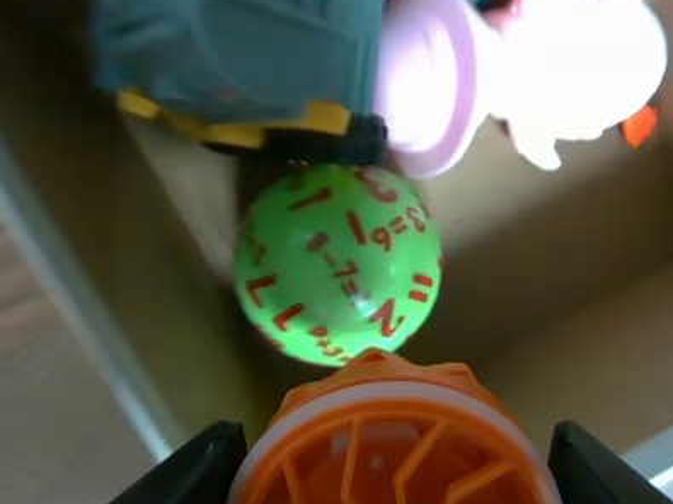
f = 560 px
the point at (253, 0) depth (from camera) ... 0.11 m
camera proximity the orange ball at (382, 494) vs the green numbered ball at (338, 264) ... the orange ball
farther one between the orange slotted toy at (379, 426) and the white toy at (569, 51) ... the white toy
